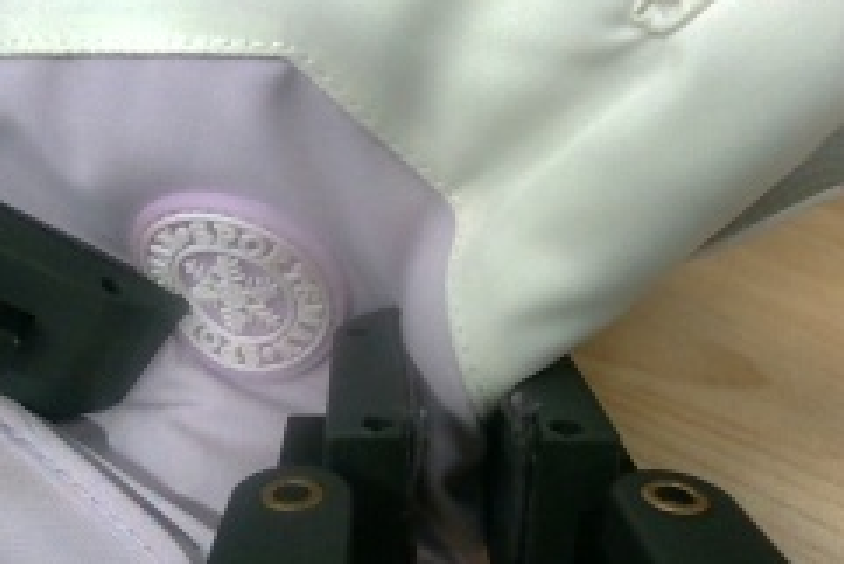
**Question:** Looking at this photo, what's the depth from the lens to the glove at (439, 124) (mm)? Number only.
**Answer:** 75

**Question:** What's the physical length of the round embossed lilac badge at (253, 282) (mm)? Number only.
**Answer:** 26

